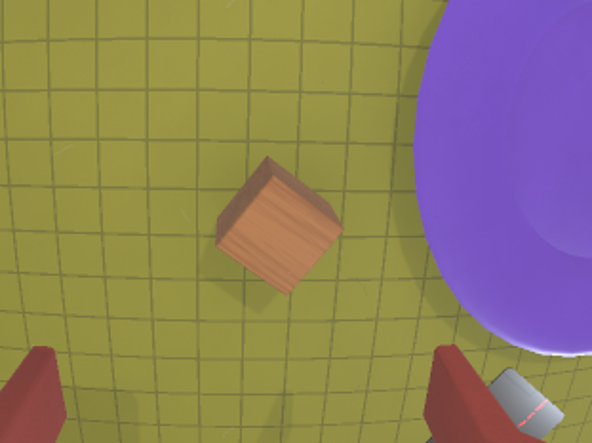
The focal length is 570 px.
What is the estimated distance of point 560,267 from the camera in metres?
0.215

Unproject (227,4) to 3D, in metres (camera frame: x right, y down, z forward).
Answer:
(-0.022, -0.071, 0.176)

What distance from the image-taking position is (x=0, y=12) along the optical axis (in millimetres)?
166

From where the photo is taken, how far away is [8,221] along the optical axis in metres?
0.190

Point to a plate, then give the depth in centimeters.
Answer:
(591, 122), 20.0 centimeters

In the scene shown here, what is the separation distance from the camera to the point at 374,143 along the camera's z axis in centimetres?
19.7

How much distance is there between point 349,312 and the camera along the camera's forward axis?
217 mm

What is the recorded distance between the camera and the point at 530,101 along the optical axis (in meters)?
0.194

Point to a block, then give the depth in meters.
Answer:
(276, 227), 0.172 meters

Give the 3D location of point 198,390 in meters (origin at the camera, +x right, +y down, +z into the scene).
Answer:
(-0.038, 0.069, 0.221)

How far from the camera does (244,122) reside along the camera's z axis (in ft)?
0.620

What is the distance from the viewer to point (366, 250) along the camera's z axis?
209 millimetres
